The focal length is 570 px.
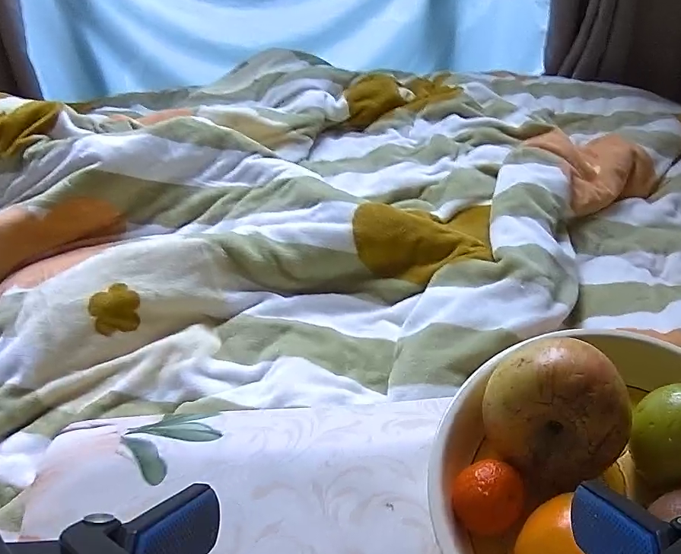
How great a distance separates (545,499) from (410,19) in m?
1.295

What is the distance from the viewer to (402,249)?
65.4 cm

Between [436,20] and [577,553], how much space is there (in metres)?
1.345

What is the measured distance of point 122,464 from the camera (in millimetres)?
293

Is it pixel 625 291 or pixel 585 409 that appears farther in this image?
pixel 625 291

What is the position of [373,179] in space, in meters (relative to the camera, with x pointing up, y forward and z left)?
(0.145, 0.841, -0.047)

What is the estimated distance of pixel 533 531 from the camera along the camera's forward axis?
201 mm

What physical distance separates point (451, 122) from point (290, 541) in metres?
0.810

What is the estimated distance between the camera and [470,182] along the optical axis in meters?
0.785

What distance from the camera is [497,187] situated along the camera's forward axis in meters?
0.726

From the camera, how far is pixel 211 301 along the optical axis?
2.102 feet

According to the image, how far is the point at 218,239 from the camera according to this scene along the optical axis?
0.677m

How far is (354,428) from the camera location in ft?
1.004

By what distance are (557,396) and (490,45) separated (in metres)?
1.320

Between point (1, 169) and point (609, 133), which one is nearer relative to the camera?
point (1, 169)

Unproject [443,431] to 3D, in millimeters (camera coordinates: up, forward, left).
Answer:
(-71, 253, -47)

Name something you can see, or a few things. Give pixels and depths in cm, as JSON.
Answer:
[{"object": "small mandarin", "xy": [487, 497], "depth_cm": 22.6}, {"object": "big yellow-brown fruit", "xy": [555, 415], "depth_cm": 22.6}, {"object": "rumpled striped blanket", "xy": [318, 225], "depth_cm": 67.7}, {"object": "cream bowl", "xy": [441, 461], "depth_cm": 24.2}, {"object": "green fruit", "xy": [677, 425], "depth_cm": 22.6}]
